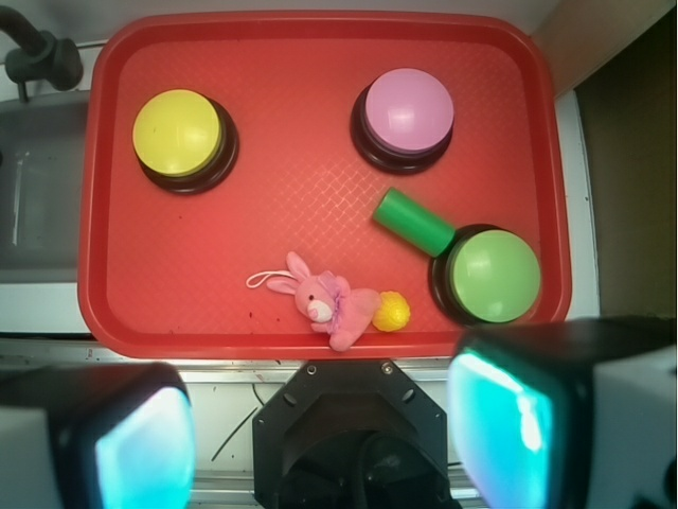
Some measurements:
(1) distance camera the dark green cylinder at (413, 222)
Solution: 27 cm
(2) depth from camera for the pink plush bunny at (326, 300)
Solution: 27 cm
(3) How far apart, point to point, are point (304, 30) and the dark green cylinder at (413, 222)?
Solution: 20 cm
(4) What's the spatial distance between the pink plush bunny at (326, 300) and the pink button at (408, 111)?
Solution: 16 cm
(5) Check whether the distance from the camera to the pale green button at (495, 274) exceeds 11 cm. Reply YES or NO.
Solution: YES
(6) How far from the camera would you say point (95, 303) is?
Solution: 29 cm
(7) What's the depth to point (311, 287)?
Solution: 27 cm
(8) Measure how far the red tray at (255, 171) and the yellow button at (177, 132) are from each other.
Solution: 7 cm
